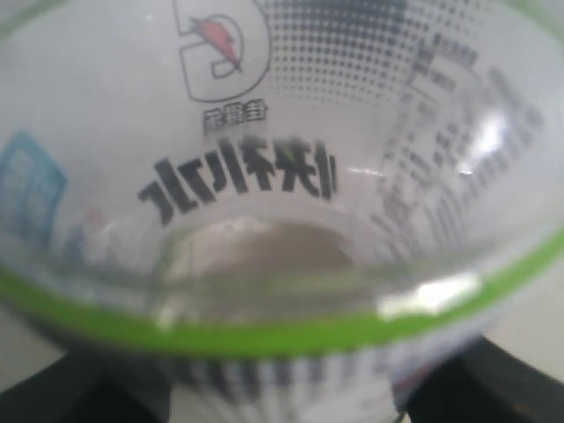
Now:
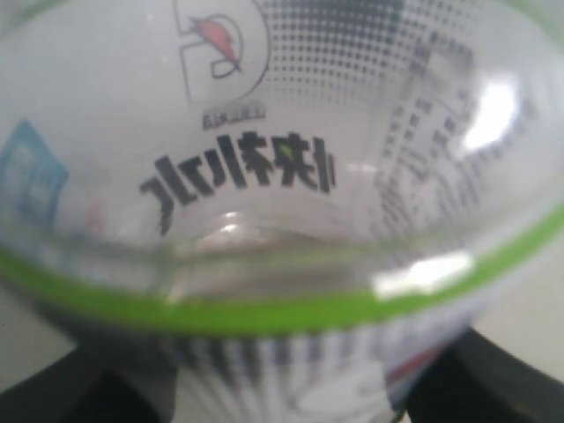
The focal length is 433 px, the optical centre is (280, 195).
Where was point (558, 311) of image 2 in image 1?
[556, 317]
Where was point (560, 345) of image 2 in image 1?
[558, 351]
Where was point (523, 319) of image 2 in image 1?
[522, 324]
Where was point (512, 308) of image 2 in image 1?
[511, 314]
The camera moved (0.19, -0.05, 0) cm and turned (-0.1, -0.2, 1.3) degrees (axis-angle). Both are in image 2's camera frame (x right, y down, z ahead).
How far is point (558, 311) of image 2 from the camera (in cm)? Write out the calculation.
Match in image 1: (556, 317)
Lens distortion: small
Corrected for the turn = (556, 317) rotated by (0.1, 0.2, -1.3) degrees = (561, 310)
Parallax in x = 561 - 558 = 3 px, too small to triangulate
Estimated depth ≈ 24.0 cm
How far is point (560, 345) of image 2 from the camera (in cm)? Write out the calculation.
Match in image 1: (558, 351)
Lens distortion: small
Corrected for the turn = (558, 351) rotated by (0.1, 0.2, -1.3) degrees = (563, 344)
Parallax in x = 563 - 560 = 3 px, too small to triangulate
Estimated depth ≈ 22.6 cm
